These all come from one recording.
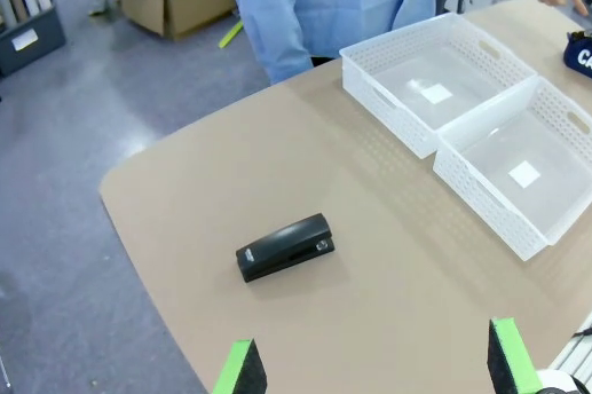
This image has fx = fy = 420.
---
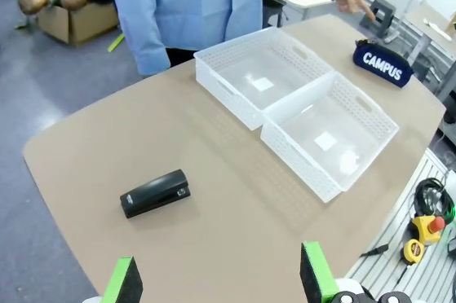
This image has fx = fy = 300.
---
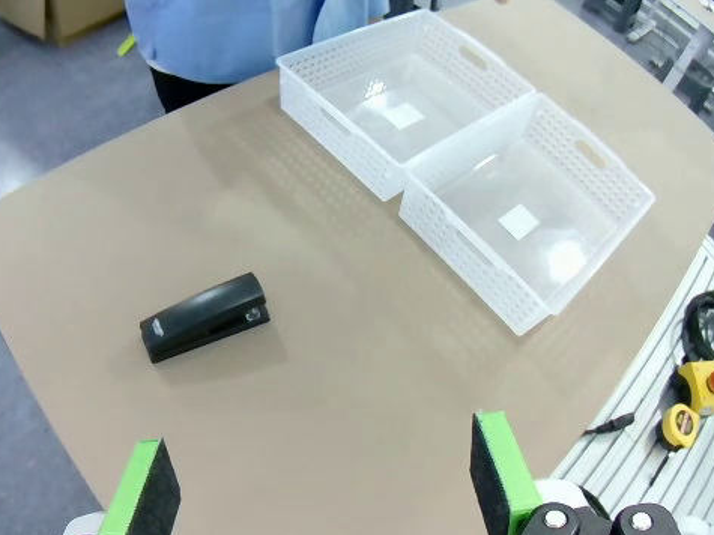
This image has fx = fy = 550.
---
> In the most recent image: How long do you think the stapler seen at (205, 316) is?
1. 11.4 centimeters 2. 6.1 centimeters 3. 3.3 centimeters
1
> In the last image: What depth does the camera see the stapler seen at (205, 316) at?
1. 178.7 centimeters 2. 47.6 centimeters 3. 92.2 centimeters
2
